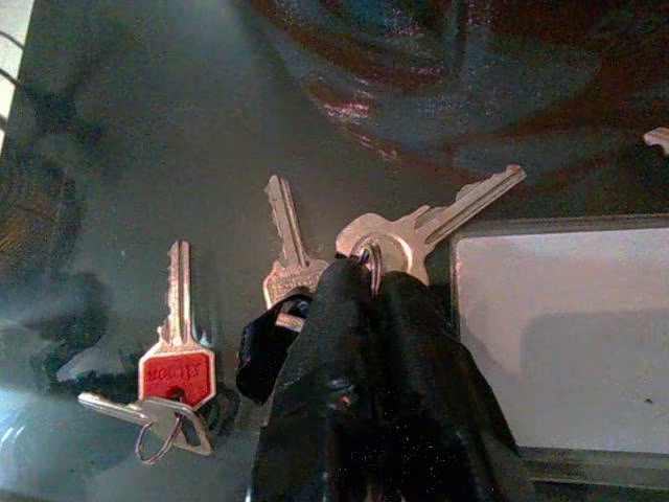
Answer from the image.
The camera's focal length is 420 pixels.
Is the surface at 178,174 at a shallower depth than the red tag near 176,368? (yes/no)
no
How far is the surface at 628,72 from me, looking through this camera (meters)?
Roughly 0.112 m.
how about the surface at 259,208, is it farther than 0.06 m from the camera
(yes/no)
yes
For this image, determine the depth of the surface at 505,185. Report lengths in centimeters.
Roughly 11.3 cm from the viewpoint.
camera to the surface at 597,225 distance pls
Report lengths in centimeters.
Its depth is about 10.5 cm.
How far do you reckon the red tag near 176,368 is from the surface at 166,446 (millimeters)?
Around 21 mm, point to point.
